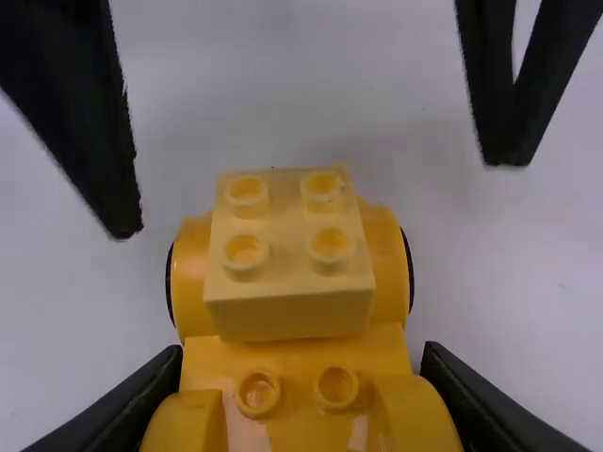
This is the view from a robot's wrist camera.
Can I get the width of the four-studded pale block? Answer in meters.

0.033 meters

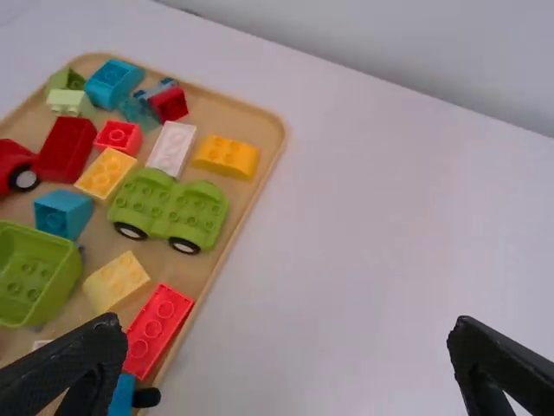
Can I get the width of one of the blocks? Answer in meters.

0.034 meters

